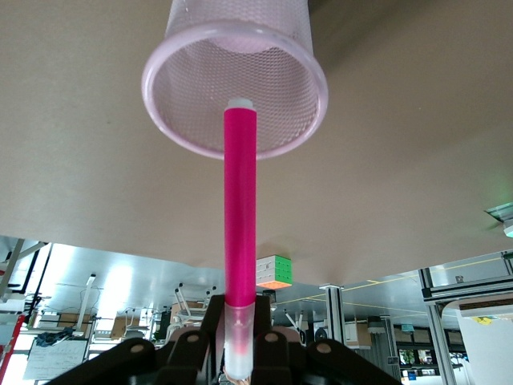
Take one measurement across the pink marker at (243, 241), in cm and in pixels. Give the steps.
Physical size ≈ 1.4 cm
Edges: (224, 241), (255, 241)
Apparent size = 255 - 224 = 31 px
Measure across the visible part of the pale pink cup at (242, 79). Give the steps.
Physical size ≈ 8.3 cm
Edges: (142, 79), (325, 79)
Apparent size = 325 - 142 = 183 px
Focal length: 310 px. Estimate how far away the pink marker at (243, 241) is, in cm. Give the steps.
Depth = focal length × physical size / apparent size = 310 × 1.4 / 31 = 14.0 cm
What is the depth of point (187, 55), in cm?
17.8
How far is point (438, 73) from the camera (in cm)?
24.6
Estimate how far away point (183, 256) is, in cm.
72.0
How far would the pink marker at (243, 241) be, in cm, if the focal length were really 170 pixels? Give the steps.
Depth = focal length × physical size / apparent size = 170 × 1.4 / 31 = 7.7 cm
